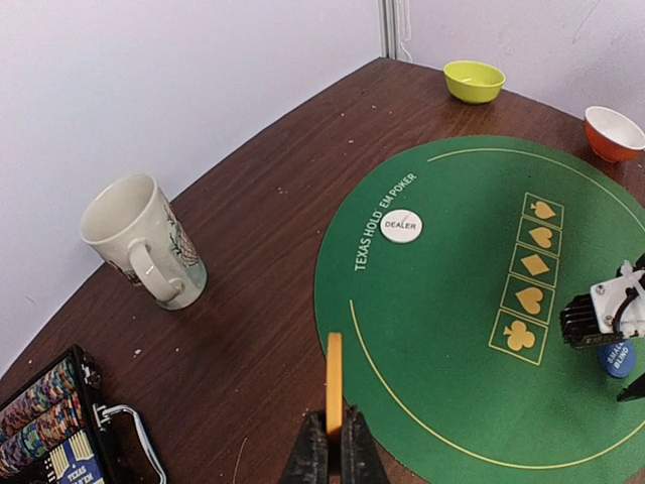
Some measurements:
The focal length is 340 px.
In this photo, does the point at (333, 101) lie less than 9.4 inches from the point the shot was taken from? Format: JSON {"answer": false}
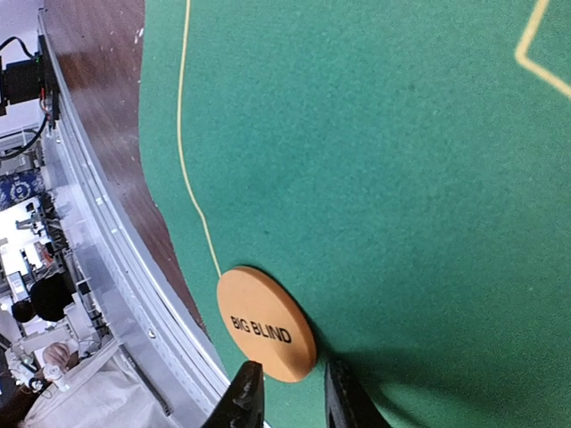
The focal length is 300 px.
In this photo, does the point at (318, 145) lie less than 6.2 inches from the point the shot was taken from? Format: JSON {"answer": true}
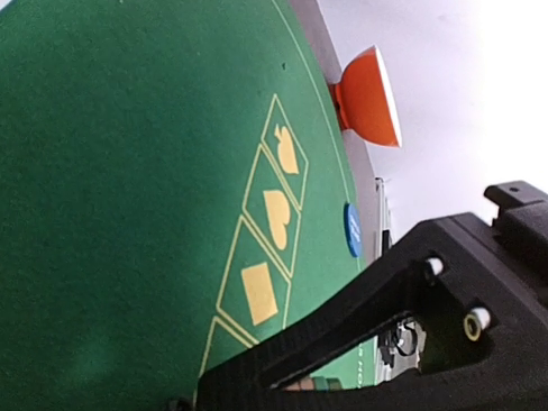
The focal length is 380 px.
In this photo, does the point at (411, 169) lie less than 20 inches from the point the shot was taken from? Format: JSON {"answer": false}
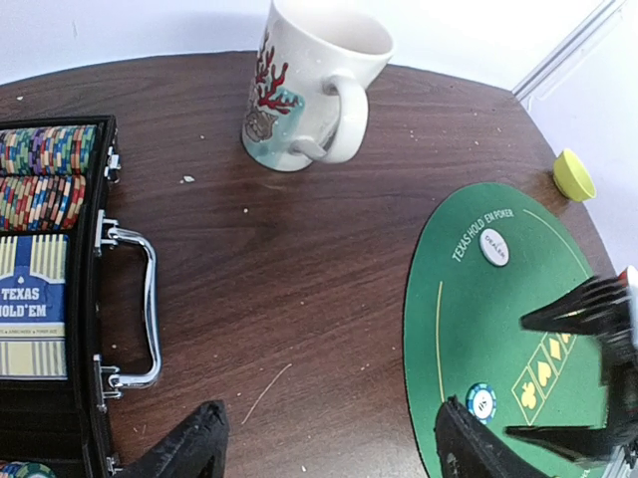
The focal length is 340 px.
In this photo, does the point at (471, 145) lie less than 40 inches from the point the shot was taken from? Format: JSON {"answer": true}
